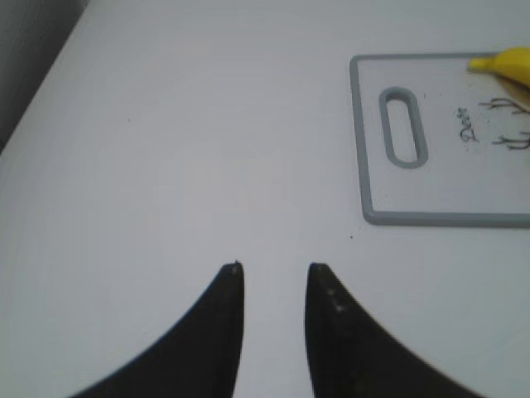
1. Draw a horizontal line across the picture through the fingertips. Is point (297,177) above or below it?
In the picture, point (297,177) is above the fingertips.
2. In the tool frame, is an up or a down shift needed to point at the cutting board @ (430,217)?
The gripper should go down.
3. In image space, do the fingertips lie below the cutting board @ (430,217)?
Yes.
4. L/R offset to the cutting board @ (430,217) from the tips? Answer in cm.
Approximately 14.4 centimeters to the right.
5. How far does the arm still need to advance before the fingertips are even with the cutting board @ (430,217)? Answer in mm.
Approx. 237 millimeters.
